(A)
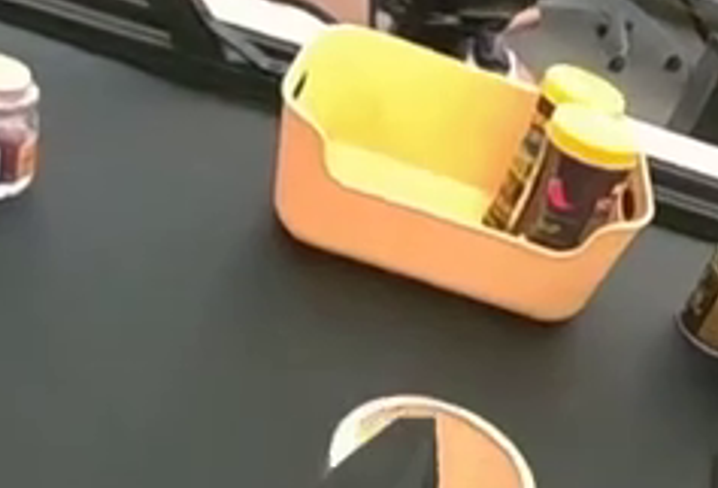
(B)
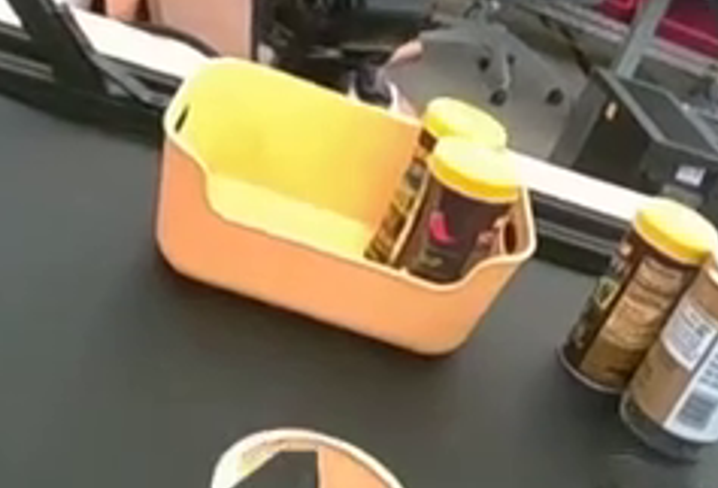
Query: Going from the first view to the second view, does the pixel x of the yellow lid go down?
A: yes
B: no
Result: A: yes
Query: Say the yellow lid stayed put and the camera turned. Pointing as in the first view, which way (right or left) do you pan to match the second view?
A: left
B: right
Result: B: right
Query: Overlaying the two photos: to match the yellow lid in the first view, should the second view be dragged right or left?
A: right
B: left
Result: A: right
